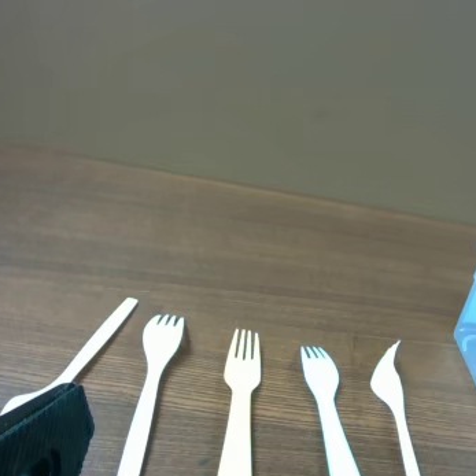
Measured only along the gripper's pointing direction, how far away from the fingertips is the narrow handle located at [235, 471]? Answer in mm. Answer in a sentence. Ignoring sideways offset, the narrow handle located at [235, 471] is ahead of the fingertips along the gripper's axis by 104 mm.
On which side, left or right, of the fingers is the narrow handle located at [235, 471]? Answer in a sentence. In the photo, the narrow handle located at [235, 471] is found to the left of the gripper.
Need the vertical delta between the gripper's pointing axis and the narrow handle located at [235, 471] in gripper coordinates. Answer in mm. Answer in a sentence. For the arm to point straight at the narrow handle located at [235, 471], its up/down shift in the gripper's own frame is 158 mm down.
